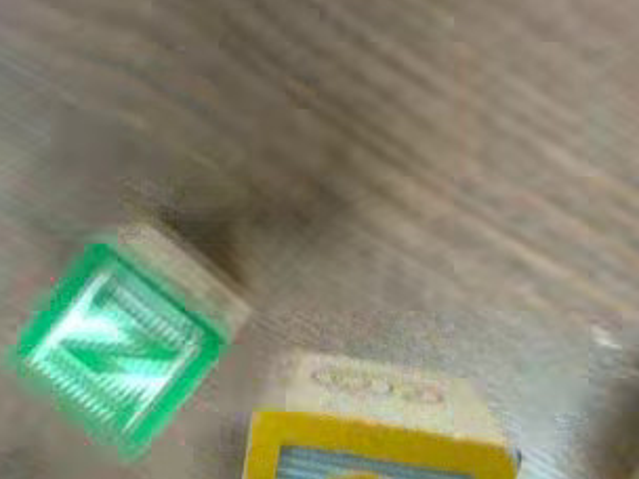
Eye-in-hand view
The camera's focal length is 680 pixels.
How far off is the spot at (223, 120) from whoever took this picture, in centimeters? 14.7 cm.
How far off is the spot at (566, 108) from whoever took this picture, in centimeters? 14.6 cm.
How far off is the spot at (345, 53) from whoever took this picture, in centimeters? 14.6 cm.
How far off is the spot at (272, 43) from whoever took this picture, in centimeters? 14.6 cm.
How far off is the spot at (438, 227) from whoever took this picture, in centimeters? 14.8 cm.
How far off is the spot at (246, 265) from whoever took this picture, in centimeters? 14.9 cm.
